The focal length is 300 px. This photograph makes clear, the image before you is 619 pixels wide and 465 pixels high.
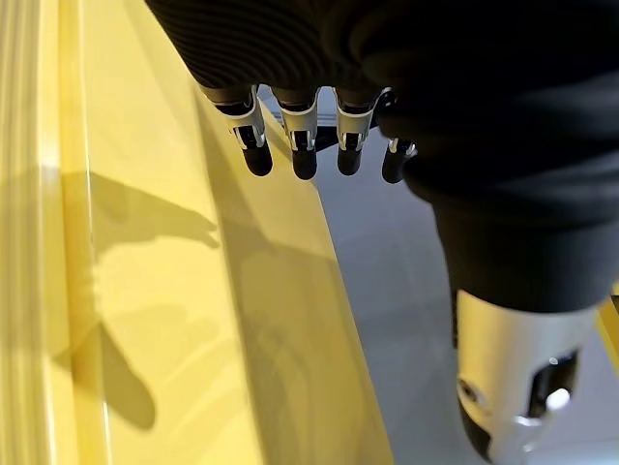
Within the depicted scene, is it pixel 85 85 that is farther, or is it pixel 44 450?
pixel 85 85

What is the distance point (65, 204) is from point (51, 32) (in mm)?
94

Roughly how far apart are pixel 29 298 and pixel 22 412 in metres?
0.038

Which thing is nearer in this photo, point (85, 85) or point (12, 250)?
point (12, 250)

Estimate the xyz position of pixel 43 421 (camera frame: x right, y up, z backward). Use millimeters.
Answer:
(-88, -56, -97)

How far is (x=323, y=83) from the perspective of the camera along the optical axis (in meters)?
0.087

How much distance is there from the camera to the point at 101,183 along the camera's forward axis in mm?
135

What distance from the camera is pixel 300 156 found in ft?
0.572

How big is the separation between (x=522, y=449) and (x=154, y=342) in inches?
5.39

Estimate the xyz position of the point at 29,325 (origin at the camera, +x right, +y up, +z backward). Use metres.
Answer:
(-0.101, -0.027, -0.106)

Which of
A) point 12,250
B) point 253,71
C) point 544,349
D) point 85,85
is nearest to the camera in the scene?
point 544,349

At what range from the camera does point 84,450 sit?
101 mm

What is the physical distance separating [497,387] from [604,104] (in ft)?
0.193

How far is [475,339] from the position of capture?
0.069 m

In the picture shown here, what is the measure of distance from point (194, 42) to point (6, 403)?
133mm

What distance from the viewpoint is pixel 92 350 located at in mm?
111

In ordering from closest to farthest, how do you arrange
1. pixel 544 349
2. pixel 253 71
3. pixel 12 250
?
pixel 544 349
pixel 253 71
pixel 12 250

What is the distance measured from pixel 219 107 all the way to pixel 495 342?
12.2 cm

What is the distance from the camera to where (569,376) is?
2.58 inches

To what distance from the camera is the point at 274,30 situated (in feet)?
0.234

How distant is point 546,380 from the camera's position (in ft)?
0.214

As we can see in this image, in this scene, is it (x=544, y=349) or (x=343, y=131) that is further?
(x=343, y=131)

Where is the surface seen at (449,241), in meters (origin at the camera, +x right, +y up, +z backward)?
(0.028, 0.002, -0.064)
